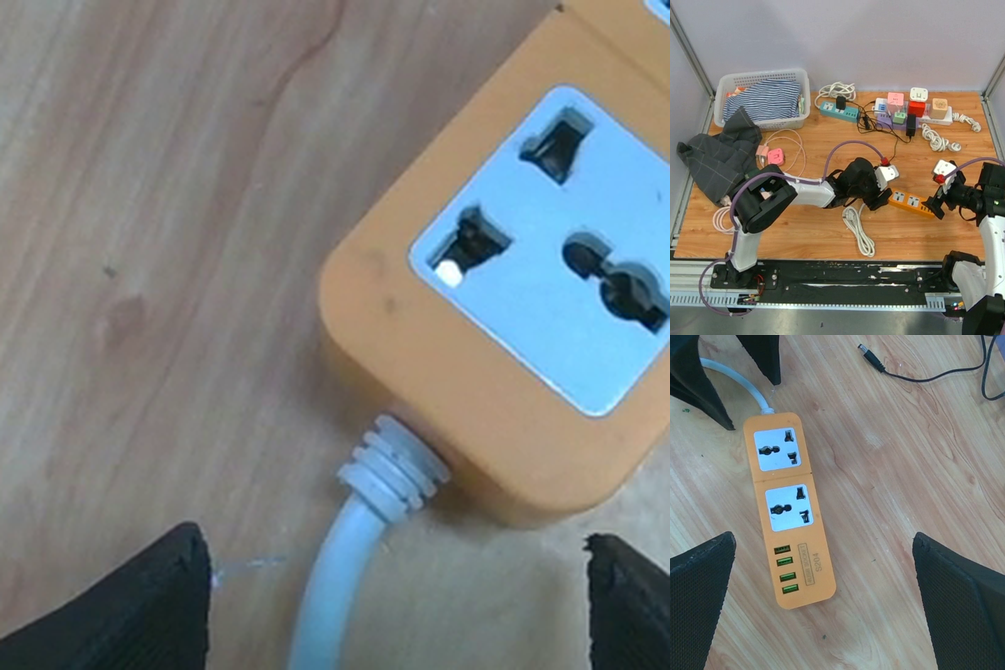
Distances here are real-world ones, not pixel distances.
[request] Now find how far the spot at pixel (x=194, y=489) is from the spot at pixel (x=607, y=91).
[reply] 8.5 cm
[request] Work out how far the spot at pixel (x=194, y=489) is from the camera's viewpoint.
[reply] 16.5 cm
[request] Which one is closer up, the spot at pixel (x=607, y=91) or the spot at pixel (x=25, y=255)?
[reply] The spot at pixel (x=607, y=91)
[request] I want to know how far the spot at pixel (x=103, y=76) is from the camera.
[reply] 17.9 cm
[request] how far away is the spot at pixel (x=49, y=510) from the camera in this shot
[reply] 16.5 cm
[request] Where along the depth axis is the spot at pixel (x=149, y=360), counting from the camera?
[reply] 16.9 cm
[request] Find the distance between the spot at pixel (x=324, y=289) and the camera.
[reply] 14.0 cm
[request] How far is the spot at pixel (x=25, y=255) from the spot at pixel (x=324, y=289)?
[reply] 5.9 cm
